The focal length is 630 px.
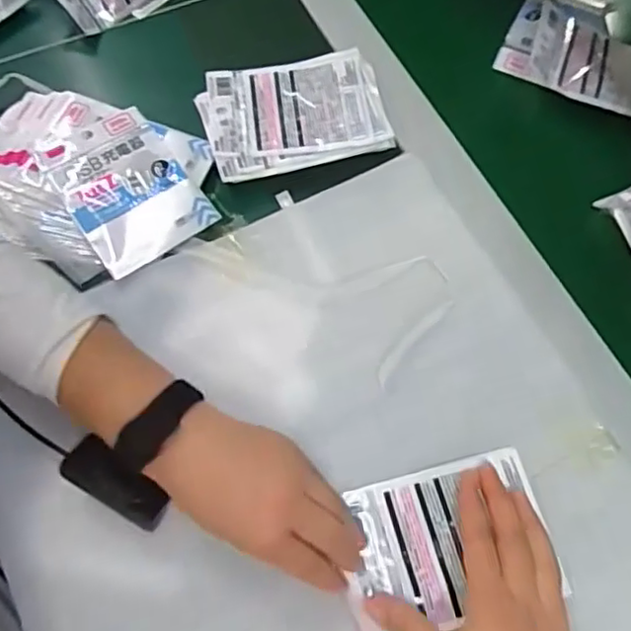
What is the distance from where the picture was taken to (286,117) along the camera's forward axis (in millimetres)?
536

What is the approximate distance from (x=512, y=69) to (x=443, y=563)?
46.1 cm

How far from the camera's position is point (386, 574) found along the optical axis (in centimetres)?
42.3

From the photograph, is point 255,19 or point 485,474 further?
point 255,19

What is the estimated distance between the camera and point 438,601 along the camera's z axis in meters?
0.418

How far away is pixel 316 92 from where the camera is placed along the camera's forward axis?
0.543m

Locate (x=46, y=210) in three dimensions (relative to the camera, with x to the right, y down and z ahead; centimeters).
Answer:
(-21.8, -8.5, 50.4)

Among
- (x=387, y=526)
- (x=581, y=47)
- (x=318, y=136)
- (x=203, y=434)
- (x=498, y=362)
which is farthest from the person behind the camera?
(x=581, y=47)

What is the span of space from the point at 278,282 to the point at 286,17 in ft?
1.040

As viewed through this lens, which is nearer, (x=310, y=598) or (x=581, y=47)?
(x=310, y=598)

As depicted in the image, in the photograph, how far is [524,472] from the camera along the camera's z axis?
1.488ft

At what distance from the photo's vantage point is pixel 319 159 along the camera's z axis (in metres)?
0.526

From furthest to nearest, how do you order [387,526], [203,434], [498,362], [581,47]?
[581,47] → [498,362] → [387,526] → [203,434]

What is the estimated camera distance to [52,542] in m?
0.429

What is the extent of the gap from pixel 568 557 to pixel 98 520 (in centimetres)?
32.0

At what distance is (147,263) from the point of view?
0.493 m

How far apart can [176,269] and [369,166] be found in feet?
0.617

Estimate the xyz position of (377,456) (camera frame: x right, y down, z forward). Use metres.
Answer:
(0.043, 0.098, 0.450)

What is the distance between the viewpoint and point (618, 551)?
44.4 cm

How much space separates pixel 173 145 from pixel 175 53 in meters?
0.145

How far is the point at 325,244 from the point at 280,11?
29.3cm

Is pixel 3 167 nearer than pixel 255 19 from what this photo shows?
Yes

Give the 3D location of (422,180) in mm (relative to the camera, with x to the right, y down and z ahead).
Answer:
(88, -112, 514)
